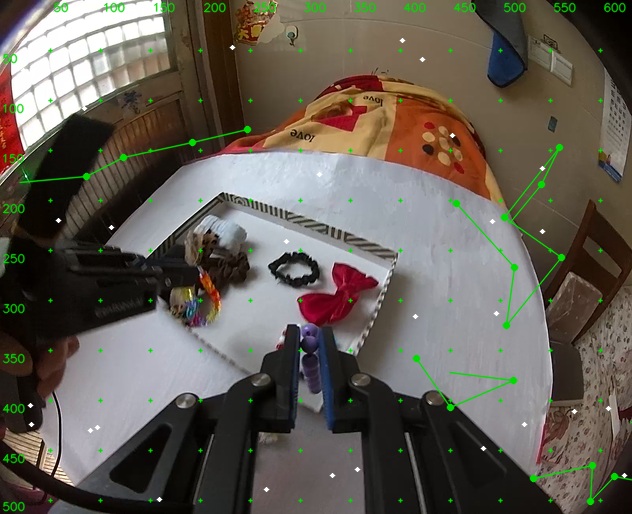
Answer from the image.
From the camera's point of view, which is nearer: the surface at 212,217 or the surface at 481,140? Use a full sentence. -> Of the surface at 212,217 and the surface at 481,140, nearest the camera position is the surface at 212,217.
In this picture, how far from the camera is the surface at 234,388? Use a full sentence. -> The photo places the surface at 234,388 at a depth of 0.072 meters.
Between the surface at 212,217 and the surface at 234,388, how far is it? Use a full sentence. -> The real-world distance between the surface at 234,388 and the surface at 212,217 is approximately 0.342 meters.
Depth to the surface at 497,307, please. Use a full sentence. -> Seen from the camera, the surface at 497,307 lies at a depth of 0.284 meters.
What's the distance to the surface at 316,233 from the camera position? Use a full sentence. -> The surface at 316,233 has a depth from the camera of 0.369 meters.
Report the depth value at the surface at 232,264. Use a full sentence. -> The surface at 232,264 is at a depth of 0.326 meters.
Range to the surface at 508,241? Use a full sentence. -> In this image, the depth of the surface at 508,241 is roughly 0.326 meters.
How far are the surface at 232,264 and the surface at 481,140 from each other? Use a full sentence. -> In the real scene, the surface at 232,264 and the surface at 481,140 are separated by 0.712 meters, point to point.
